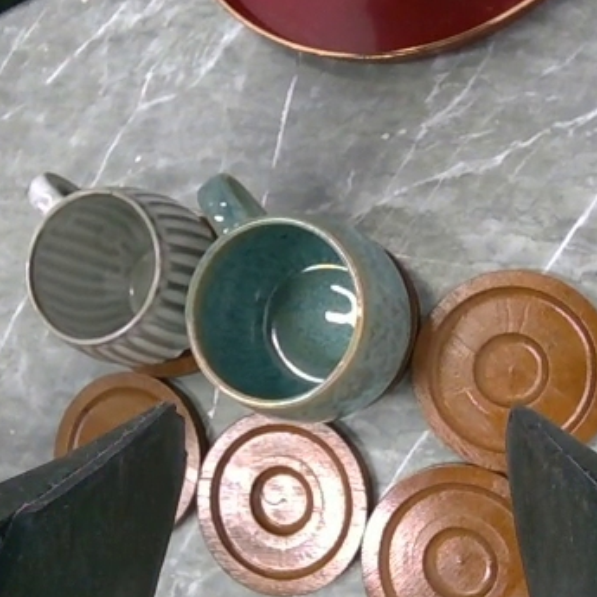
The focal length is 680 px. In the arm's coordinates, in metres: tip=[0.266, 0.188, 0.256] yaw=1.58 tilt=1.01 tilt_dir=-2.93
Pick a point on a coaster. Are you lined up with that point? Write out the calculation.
Coaster: pixel (442, 554)
Going straight down, the gripper lands at: (496, 412)
Offset right in the picture ~ -0.031 m
Offset up in the picture ~ -0.079 m
Picture right, in the arm's axes = (cos(yaw), sin(yaw)) = (cos(1.58), sin(1.58)) = (-0.009, 1.000)
Picture up, in the arm's axes = (-sin(yaw), cos(yaw)) = (-1.000, -0.009)
Move = offset right * picture right + offset up * picture up = -0.031 * (-0.009, 1.000) + (-0.079) * (-1.000, -0.009) = (0.079, -0.030) m
Goal = tip + move = (0.266, 0.188) + (0.079, -0.030) = (0.345, 0.158) m
Distance to move = sqrt(0.079**2 + (-0.030)**2) = 0.085 m
Lined up (within 0.02 m)? 0.085 >= 0.02, so no
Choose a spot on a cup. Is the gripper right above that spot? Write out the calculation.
Cup: pixel (298, 308)
Going straight down, the gripper lands at: (496, 412)
Offset right in the picture ~ -0.111 m
Offset up in the picture ~ 0.059 m
Picture right, in the arm's axes = (cos(yaw), sin(yaw)) = (cos(1.58), sin(1.58)) = (-0.009, 1.000)
Picture up, in the arm's axes = (-sin(yaw), cos(yaw)) = (-1.000, -0.009)
Move = offset right * picture right + offset up * picture up = -0.111 * (-0.009, 1.000) + 0.059 * (-1.000, -0.009) = (-0.058, -0.112) m
Goal = tip + move = (0.266, 0.188) + (-0.058, -0.112) = (0.208, 0.076) m
Distance to move = sqrt((-0.058)**2 + (-0.112)**2) = 0.126 m
Lined up (within 0.02 m)? 0.126 >= 0.02, so no
